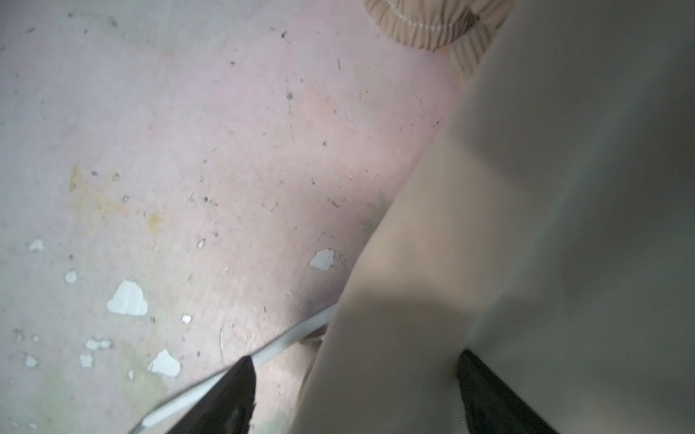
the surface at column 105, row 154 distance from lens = 12 centimeters.
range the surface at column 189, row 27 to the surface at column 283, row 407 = 18 centimeters.
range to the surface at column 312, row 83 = 11 centimeters.
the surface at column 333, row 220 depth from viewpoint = 12 centimeters.
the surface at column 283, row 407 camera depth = 12 centimeters.
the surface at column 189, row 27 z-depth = 12 centimeters.
